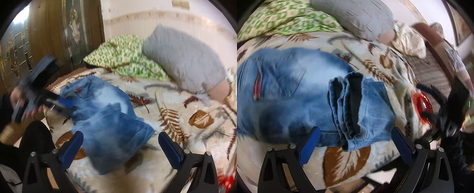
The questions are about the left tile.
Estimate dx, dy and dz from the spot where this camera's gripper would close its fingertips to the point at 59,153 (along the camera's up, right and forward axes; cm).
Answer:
(-0.6, -5.5, -7.0)

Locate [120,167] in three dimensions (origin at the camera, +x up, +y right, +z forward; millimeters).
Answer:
(-149, 2, 183)

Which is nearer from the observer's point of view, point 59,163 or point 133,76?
point 59,163

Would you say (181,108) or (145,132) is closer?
(145,132)

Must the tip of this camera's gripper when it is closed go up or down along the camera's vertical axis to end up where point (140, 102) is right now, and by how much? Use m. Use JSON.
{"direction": "up", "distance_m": 0.045}

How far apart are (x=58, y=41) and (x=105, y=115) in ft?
3.625

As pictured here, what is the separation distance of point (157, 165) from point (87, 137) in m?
0.186

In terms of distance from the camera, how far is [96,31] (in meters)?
0.916

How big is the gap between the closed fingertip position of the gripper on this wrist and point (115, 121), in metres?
0.088

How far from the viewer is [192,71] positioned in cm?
32.1

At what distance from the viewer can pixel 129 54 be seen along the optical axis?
53.5 centimetres

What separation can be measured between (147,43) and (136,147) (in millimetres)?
657

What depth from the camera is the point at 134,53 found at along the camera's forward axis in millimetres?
534

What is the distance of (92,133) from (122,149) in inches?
3.07

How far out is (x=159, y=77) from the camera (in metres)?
0.492

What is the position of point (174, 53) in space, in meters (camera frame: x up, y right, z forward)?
(0.290, 0.307, 0.387)

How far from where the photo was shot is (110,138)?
19.5 cm

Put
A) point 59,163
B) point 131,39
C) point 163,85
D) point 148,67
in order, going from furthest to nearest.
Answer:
point 131,39
point 148,67
point 163,85
point 59,163

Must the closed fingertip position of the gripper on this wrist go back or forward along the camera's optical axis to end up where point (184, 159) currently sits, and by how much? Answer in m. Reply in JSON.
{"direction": "back", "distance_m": 0.077}

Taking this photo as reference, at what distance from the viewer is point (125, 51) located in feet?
1.790

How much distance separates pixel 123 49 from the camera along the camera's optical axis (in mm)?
576

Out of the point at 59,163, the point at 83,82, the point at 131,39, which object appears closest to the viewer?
the point at 59,163

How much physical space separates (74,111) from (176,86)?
0.502 m

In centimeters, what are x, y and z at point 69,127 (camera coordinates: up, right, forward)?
(-7.9, -17.7, 27.9)

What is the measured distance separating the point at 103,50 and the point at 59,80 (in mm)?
424

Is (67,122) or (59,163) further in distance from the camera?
(67,122)

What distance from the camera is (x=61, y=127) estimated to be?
27.8cm
